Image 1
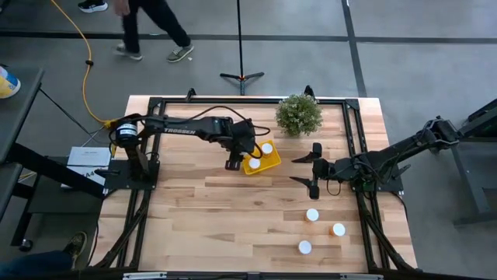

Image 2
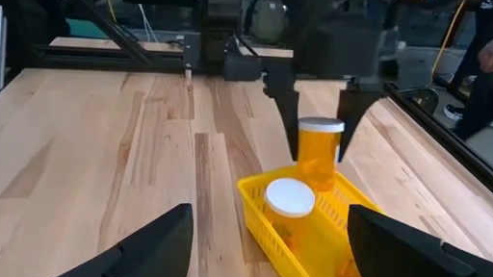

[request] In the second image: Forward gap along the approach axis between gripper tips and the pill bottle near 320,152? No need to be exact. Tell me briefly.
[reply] 18 centimeters forward.
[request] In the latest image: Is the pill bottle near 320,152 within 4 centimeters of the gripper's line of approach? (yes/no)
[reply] No
